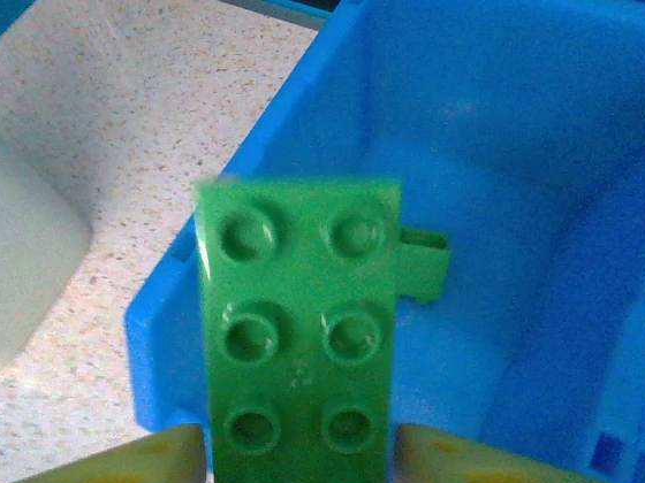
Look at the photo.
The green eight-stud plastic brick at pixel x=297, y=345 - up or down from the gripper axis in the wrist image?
Up.
